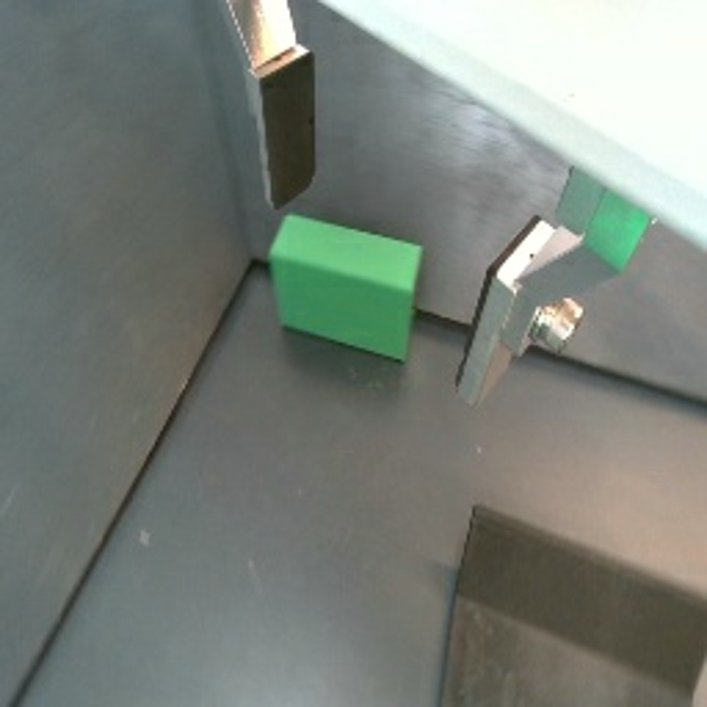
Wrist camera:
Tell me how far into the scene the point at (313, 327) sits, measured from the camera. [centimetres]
33.2 cm
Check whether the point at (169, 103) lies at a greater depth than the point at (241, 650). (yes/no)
yes
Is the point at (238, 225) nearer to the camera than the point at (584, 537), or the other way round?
the point at (584, 537)
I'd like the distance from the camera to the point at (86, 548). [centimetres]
25.4 cm
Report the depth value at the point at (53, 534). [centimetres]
24.3 cm
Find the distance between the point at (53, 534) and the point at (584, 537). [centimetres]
31.2 cm
